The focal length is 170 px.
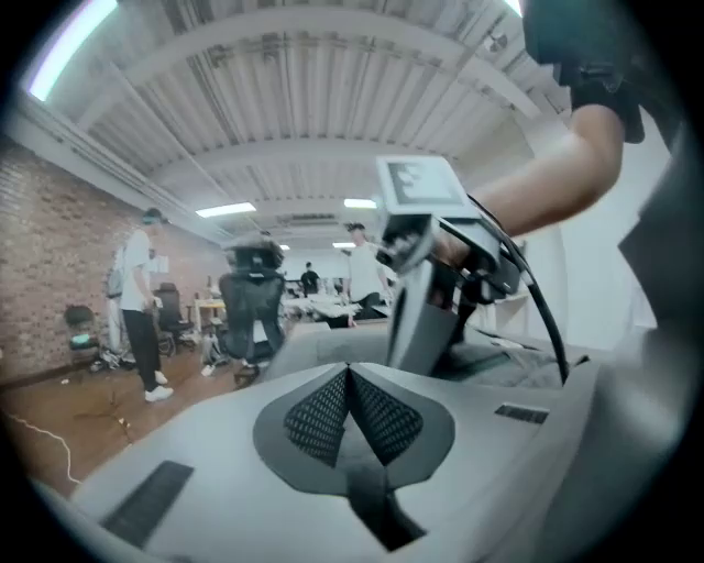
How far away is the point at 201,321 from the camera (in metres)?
3.234

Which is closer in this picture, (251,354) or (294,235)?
(251,354)

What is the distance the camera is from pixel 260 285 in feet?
3.875

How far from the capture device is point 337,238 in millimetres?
4620

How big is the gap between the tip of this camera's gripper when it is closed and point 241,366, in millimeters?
2341

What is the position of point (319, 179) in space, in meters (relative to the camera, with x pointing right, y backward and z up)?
(-0.570, -3.033, 1.959)

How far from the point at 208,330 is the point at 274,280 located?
347.3 cm

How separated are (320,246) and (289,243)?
86.2 centimetres

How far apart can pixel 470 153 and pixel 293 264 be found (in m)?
4.709

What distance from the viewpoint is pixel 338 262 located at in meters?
4.620

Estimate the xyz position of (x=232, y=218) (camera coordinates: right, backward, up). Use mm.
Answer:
(-2999, -3683, 1533)

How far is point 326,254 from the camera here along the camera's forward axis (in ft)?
14.976

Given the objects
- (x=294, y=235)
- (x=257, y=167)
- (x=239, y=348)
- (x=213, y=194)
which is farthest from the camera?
(x=294, y=235)

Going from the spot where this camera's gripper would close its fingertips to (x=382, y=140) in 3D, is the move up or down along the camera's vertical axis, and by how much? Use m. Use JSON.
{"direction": "up", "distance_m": 2.117}

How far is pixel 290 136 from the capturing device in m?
1.847

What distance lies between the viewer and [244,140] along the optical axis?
67.09 inches

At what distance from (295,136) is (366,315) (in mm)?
2572

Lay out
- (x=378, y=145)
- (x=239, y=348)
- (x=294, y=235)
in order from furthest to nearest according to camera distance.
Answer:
(x=294, y=235) → (x=378, y=145) → (x=239, y=348)

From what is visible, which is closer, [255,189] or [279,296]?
[279,296]

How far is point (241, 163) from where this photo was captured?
181.8 centimetres

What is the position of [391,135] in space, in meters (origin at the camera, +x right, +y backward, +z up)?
(0.633, -1.960, 2.079)

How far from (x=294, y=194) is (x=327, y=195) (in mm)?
762

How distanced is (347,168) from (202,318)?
4733 mm

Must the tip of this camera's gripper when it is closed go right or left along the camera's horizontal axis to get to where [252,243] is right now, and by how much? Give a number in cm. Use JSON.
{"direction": "left", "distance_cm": 66.7}

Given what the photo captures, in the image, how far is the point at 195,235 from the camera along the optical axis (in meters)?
3.173

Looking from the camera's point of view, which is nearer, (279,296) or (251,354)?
(251,354)

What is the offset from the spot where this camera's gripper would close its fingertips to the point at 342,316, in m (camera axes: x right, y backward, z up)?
(-0.030, -0.550, -0.106)
